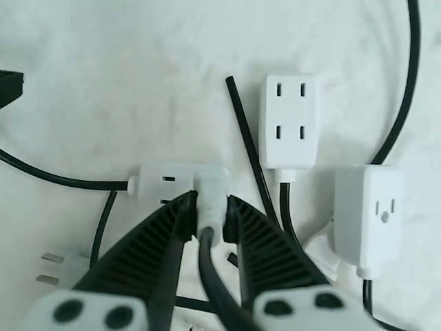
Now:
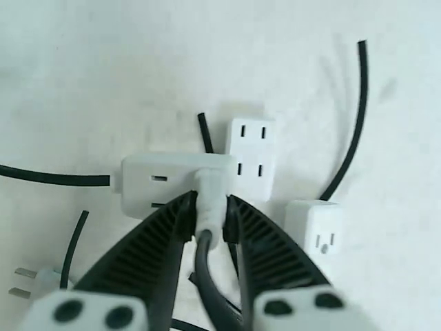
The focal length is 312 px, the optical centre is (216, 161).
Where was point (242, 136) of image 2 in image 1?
[278, 96]
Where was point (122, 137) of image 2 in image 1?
[146, 109]
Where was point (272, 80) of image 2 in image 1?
[308, 33]
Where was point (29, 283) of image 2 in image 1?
[57, 269]
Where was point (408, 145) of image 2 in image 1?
out of view
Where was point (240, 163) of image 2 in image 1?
[278, 126]
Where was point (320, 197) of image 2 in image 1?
[372, 161]
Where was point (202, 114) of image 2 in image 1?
[231, 77]
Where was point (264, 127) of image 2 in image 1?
[303, 84]
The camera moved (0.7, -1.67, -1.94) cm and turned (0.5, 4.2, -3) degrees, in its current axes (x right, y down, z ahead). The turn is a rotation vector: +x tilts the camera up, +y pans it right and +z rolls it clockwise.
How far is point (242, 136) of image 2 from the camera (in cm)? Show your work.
Same point in image 1: (278, 96)
Lens distortion: small
Corrected for the turn = (278, 96) rotated by (-0.5, -4.2, 3) degrees = (258, 102)
Shift in y = 102 - 136 = -34 px
Pixels from centre = 102 - 161 = -59 px
Depth = (focal length × move down - pixels from centre × move ahead) / shift = (312 × (-1.67) - (-59) × (-1.94)) / (-34) = (-521.04 - 114.46) / (-34) = -635.5 / (-34) = 18.7 cm
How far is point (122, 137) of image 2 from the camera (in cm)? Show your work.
Same point in image 1: (146, 109)
Lens distortion: small
Corrected for the turn = (146, 109) rotated by (-0.5, -4.2, 3) degrees = (124, 107)
Shift in y = 107 - 137 = -30 px
Pixels from centre = 107 - 161 = -54 px
Depth = (focal length × move down - pixels from centre × move ahead) / shift = (312 × (-1.67) - (-54) × (-1.94)) / (-30) = (-521.04 - 104.76) / (-30) = -625.8 / (-30) = 20.9 cm
